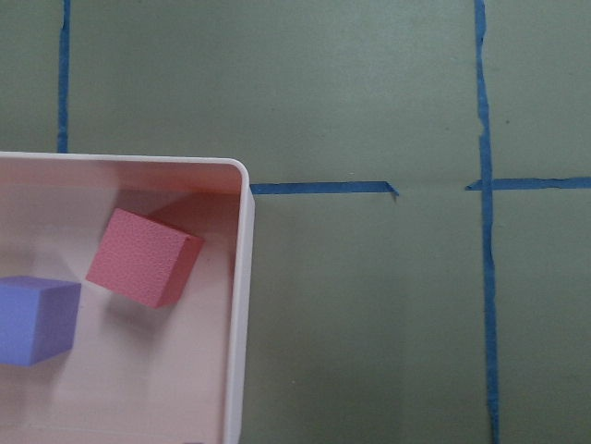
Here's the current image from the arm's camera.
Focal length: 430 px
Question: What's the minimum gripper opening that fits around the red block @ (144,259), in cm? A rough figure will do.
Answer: 8 centimeters

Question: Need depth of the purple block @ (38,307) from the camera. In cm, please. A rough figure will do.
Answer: 34 centimeters

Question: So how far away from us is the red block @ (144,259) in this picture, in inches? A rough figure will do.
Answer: 13 inches

